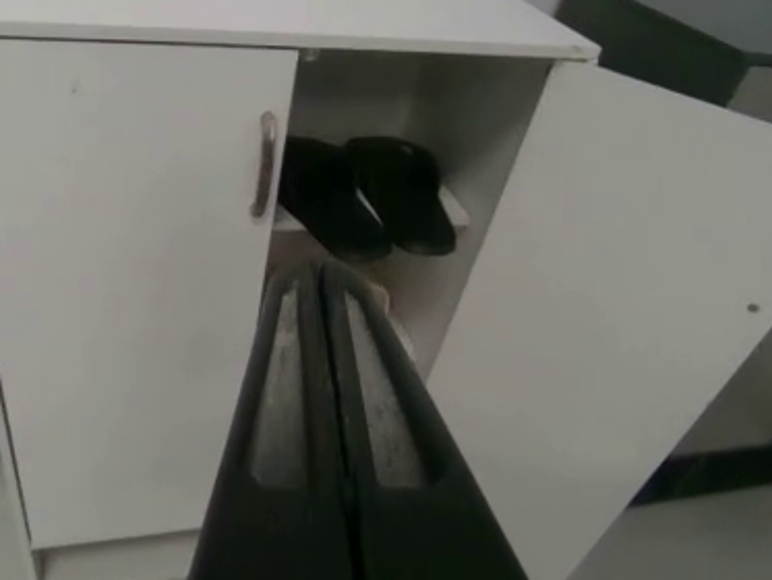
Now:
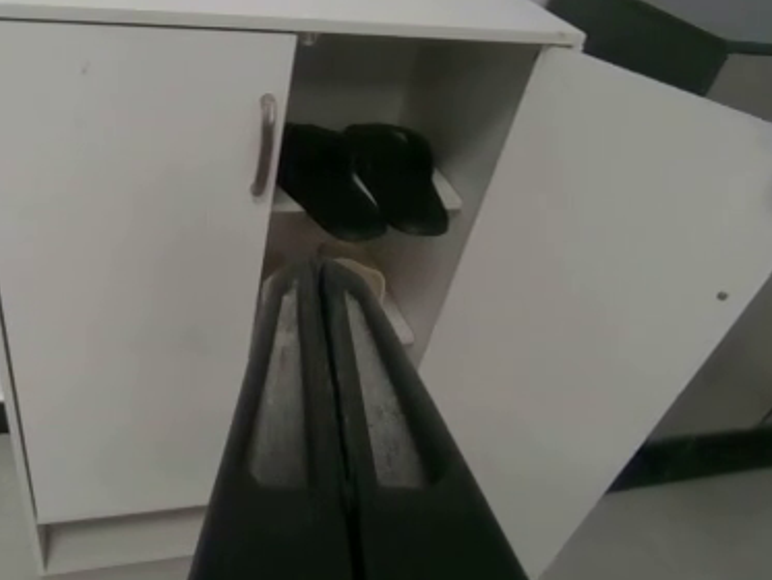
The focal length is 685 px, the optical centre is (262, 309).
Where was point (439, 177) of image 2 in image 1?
[446, 193]
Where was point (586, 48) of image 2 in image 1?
[601, 62]
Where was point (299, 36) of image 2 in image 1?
[300, 52]
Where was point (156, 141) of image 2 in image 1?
[150, 161]
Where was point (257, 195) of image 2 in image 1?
[257, 216]
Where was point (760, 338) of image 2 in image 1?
out of view
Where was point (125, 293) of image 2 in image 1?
[119, 316]
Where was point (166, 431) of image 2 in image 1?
[164, 455]
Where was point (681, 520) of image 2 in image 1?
[693, 539]
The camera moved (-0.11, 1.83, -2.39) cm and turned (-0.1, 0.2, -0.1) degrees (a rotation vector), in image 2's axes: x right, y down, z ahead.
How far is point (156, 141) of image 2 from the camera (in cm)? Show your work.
Match in image 1: (150, 161)
Lens distortion: small
Without the rotation = (150, 161) rotated by (0.1, -0.2, 0.1) degrees = (148, 159)
Shift in y = 159 - 141 = 18 px
Pixels from centre = 159 - 309 = -150 px
Depth = (focal length * move down - pixels from centre * move ahead) / shift = (685 * 1.83 - (-150) * (-2.39)) / 18 = (1253.55 - 358.5) / 18 = 895.05 / 18 = 49.7 cm
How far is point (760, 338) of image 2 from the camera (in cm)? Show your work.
Match in image 1: out of view, so can't triangulate
Depth ~ 88.3 cm
